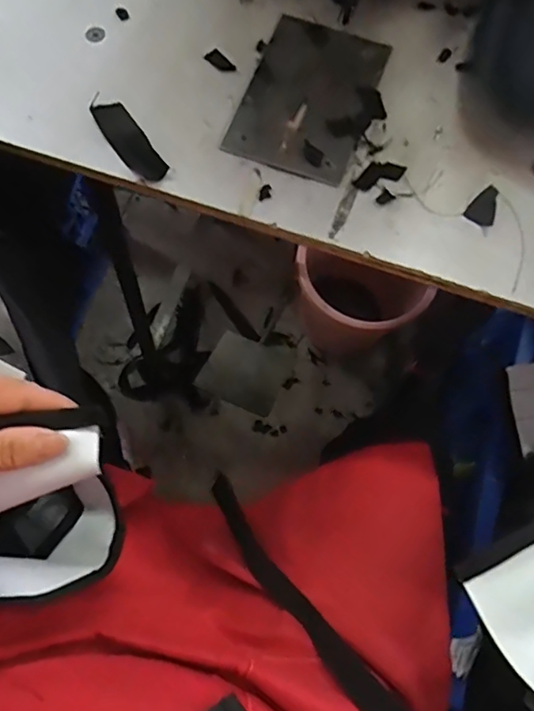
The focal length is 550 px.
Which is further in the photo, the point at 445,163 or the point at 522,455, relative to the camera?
the point at 522,455

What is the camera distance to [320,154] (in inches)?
16.28

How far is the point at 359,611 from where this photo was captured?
1.414 feet

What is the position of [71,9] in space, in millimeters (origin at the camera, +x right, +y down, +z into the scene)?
(-156, -276, 447)

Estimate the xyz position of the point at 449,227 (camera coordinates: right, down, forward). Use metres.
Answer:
(0.129, -0.091, 0.395)

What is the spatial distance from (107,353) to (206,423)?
9.38 inches

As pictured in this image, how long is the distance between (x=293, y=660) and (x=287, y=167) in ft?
1.188

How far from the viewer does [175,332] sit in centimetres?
107.6

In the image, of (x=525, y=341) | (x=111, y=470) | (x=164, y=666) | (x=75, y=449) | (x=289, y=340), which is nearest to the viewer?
(x=75, y=449)

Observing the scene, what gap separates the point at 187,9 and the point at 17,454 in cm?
38.1

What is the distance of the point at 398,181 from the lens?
406mm

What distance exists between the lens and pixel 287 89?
0.428m

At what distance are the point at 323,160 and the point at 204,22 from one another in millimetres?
161

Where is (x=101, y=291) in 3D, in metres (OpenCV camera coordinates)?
(-0.319, -0.122, 1.069)

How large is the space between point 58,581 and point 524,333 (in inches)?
21.93

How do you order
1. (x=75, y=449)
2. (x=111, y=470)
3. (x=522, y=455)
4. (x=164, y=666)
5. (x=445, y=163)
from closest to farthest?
(x=75, y=449), (x=164, y=666), (x=445, y=163), (x=111, y=470), (x=522, y=455)

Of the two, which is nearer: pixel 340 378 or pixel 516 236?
pixel 516 236

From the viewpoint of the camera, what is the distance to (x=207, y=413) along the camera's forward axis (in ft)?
3.386

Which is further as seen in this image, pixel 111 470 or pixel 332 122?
pixel 111 470

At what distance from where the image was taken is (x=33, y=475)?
30.1 centimetres

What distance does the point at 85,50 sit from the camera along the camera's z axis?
0.437 m

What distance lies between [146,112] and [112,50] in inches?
2.92

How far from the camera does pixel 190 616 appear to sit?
435mm
